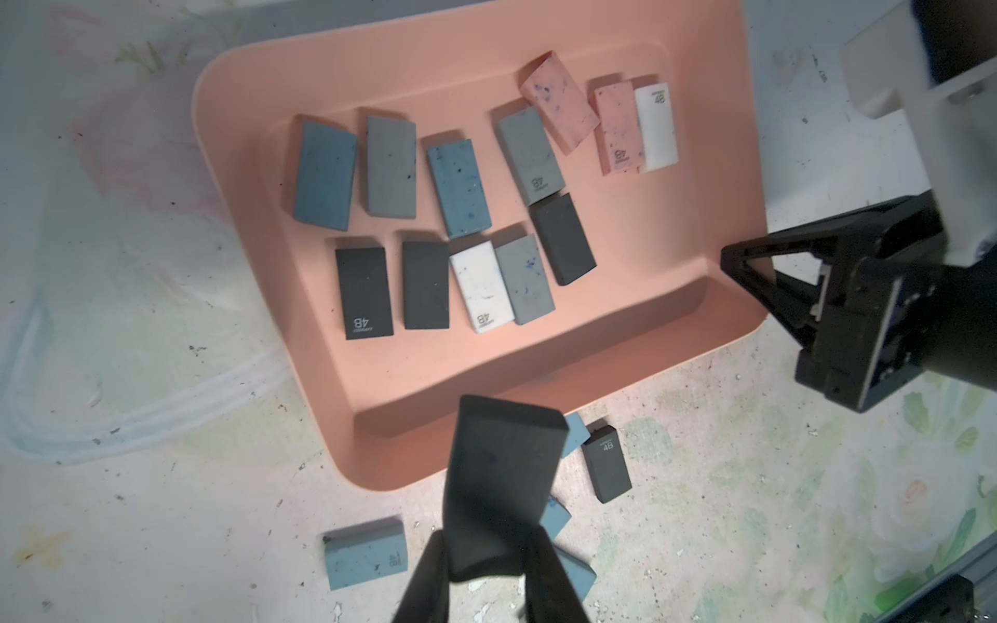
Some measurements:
**Question:** The black eraser at x=423, y=256: how wide? (Unit: m)
**Answer:** 0.024

**Question:** For the log: distance between the charcoal rectangular rubber eraser at x=361, y=265 and the large blue eraser at x=365, y=550? (Unit: m)
**Answer:** 0.156

**Question:** How far is the black eraser at x=423, y=256 from where the picture was taken? (Unit: m)
**Answer:** 0.191

**Question:** I'm about to grab the charcoal rectangular rubber eraser at x=361, y=265. How wide is it? (Unit: m)
**Answer:** 0.024

**Question:** Any idea how wide the large blue eraser at x=365, y=550 is? (Unit: m)
**Answer:** 0.031

**Question:** Could you estimate how far the charcoal rectangular rubber eraser at x=361, y=265 is from the camera? (Unit: m)
**Answer:** 0.183

